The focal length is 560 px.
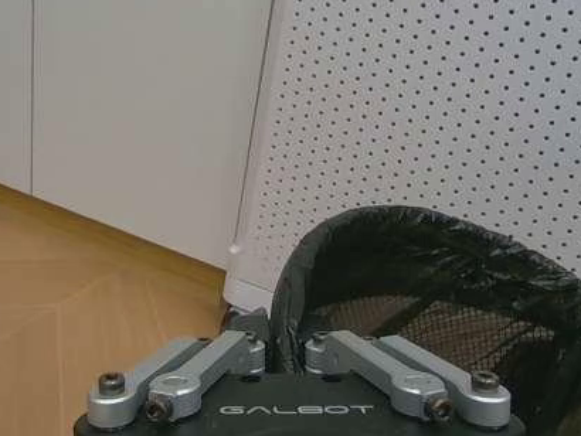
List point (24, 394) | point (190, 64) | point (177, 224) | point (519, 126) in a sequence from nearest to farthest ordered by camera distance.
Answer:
1. point (519, 126)
2. point (24, 394)
3. point (190, 64)
4. point (177, 224)

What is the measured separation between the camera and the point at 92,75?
2.602 ft

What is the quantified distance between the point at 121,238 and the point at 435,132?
0.636 m

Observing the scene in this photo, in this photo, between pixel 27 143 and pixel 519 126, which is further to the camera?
pixel 27 143

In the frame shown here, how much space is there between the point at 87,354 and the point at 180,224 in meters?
0.222

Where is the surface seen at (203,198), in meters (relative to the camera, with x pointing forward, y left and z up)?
(0.790, 0.125, 0.027)

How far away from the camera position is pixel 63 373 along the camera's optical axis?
695 millimetres

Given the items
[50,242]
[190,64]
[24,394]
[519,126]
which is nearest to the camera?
[519,126]

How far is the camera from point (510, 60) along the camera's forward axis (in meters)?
0.561

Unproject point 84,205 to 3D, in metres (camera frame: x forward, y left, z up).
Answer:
(0.886, 0.336, 0.020)

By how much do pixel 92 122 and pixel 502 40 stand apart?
57.2 centimetres

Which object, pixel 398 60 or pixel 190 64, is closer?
pixel 398 60

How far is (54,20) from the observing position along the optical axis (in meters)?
0.785

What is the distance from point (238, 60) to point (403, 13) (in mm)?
219

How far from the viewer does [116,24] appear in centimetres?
75.1

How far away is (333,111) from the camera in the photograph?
64.0 centimetres

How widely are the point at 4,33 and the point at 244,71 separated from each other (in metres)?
0.417

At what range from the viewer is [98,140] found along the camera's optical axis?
2.716 feet

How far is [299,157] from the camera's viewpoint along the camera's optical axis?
0.672m

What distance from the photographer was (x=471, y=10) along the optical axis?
55.8 cm

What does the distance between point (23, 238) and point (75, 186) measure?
183 mm

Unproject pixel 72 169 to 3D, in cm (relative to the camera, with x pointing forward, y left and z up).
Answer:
(86.6, 34.7, 7.8)

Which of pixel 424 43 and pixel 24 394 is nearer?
pixel 424 43
